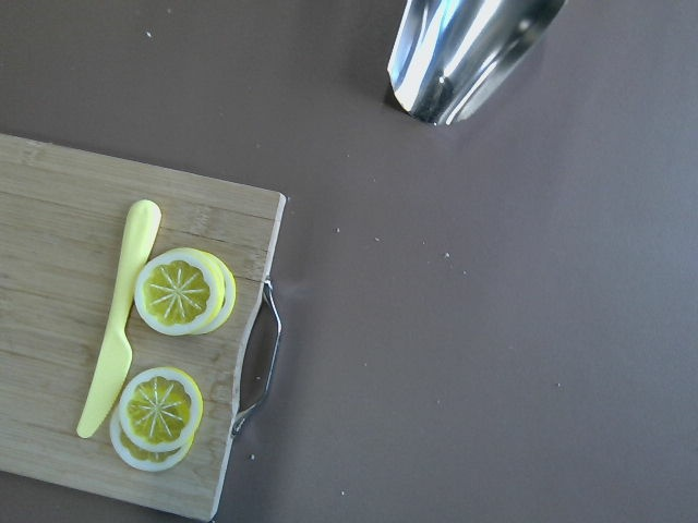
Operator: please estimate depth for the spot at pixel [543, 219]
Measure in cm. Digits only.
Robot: 36.3
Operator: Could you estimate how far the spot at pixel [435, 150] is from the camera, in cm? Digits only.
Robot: 36.7
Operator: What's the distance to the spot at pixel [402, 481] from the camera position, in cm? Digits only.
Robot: 36.5
